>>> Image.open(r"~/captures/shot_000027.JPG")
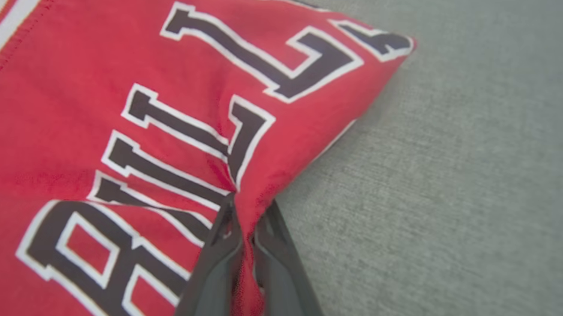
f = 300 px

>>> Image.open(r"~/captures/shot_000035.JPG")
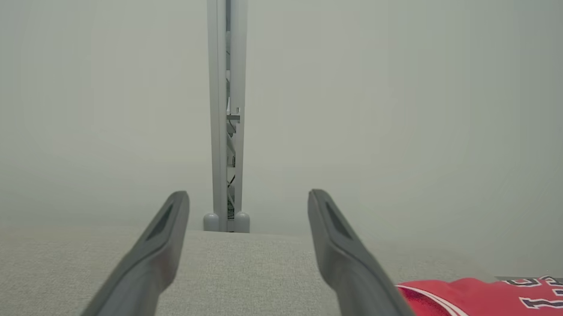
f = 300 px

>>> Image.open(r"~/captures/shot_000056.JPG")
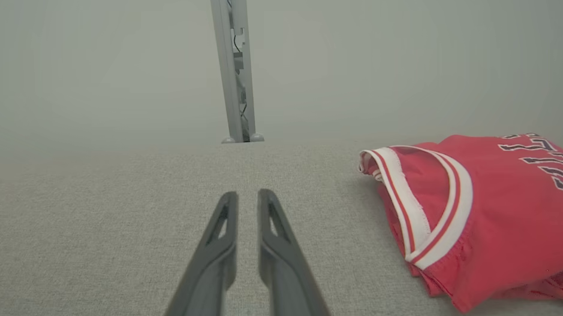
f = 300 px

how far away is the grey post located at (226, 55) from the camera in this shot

0.687 m.

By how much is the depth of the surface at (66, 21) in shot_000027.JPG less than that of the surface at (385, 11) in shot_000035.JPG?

0.497 m.

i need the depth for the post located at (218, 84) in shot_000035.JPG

0.625 m.

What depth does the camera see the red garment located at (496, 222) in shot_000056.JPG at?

0.235 m.

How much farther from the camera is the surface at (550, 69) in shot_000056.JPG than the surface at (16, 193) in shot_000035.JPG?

0.113 m.

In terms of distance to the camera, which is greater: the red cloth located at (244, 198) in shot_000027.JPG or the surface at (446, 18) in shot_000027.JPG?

The surface at (446, 18) in shot_000027.JPG.

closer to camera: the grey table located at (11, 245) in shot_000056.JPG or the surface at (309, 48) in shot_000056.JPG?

The grey table located at (11, 245) in shot_000056.JPG.

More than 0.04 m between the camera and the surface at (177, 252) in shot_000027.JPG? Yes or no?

Yes.

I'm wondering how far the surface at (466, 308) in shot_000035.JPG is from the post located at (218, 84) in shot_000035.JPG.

0.547 m.

